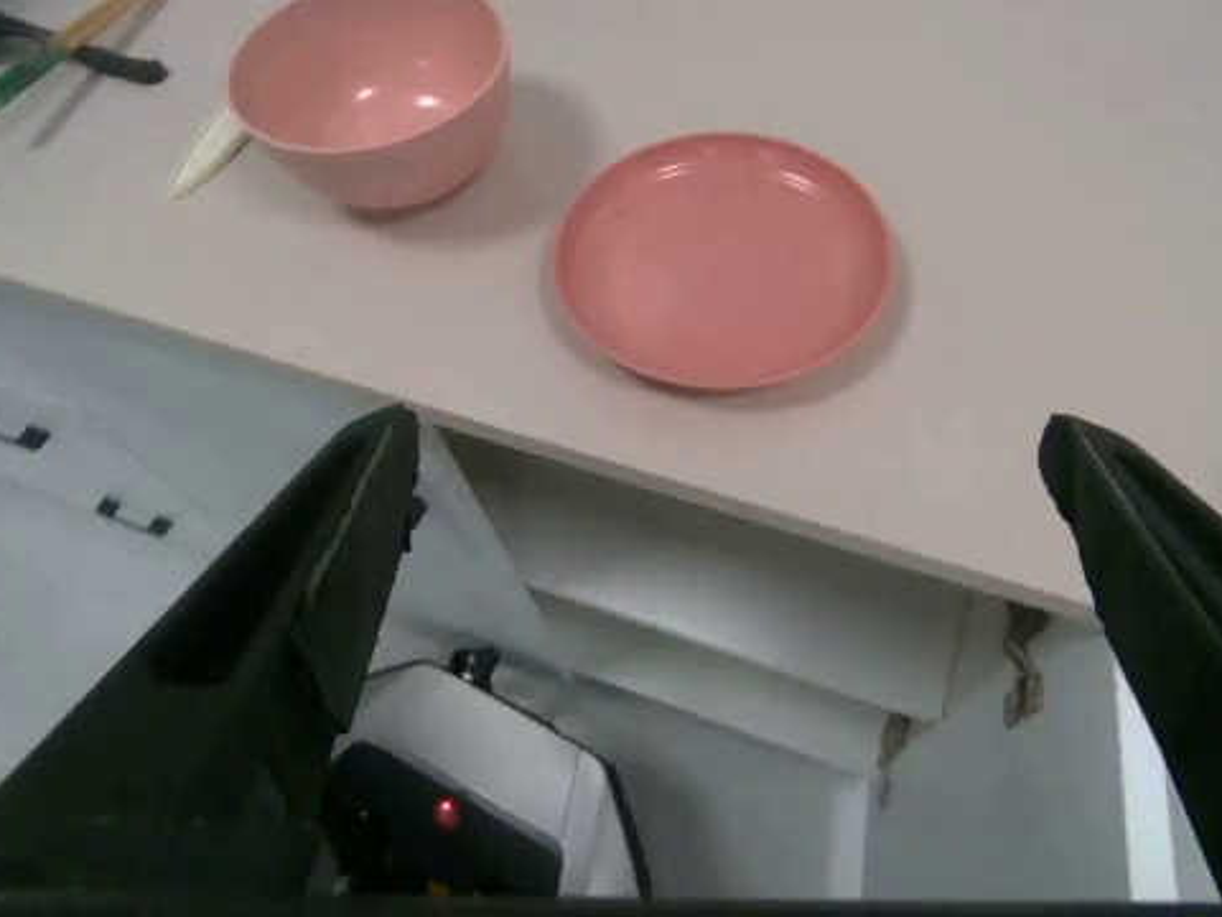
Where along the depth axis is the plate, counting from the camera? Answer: That's 44.9 centimetres.
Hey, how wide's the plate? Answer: 17.3 centimetres, roughly.
